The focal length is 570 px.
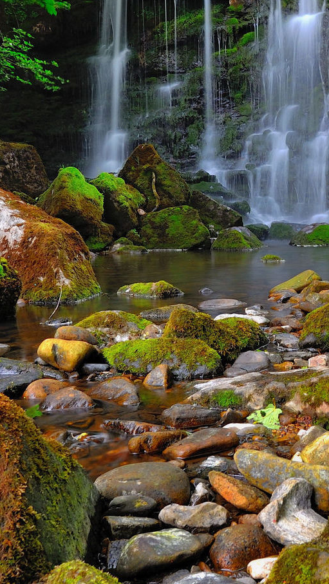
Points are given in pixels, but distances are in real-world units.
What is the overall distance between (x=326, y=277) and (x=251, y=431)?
732 centimetres

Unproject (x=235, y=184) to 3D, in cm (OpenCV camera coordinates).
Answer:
(294, -446, 2321)

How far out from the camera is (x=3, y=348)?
573 cm

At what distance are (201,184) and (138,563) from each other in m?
19.3

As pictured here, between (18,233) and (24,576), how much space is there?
6.89 m

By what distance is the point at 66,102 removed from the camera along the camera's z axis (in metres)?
27.2

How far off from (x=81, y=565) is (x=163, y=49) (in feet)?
90.7

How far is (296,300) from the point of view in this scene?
7800mm

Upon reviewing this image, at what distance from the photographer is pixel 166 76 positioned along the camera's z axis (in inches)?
1048

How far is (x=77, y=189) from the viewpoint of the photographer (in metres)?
14.7

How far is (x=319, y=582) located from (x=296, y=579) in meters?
0.08

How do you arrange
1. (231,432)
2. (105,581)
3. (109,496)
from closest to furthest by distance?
1. (105,581)
2. (109,496)
3. (231,432)

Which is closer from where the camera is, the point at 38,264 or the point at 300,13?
the point at 38,264

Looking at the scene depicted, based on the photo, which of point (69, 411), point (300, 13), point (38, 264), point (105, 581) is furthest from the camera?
point (300, 13)

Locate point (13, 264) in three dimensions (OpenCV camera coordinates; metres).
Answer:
(-2.19, -0.40, 8.23)

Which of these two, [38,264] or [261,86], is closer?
[38,264]

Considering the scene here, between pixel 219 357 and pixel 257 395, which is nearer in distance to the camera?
pixel 257 395

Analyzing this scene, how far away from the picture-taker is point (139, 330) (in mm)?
5812

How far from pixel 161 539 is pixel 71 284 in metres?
6.17

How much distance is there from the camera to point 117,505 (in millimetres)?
2619

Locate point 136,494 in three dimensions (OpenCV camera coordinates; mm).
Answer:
(-132, 920, 2705)

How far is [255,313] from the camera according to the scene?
272 inches

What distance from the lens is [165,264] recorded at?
1272 centimetres
